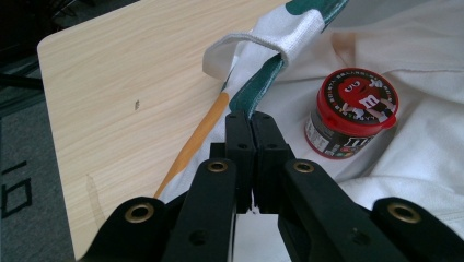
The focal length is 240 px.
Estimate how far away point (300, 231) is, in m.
0.07
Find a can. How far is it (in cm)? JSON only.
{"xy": [357, 109], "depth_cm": 20.0}
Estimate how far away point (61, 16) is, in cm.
142.9
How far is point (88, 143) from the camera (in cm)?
29.3
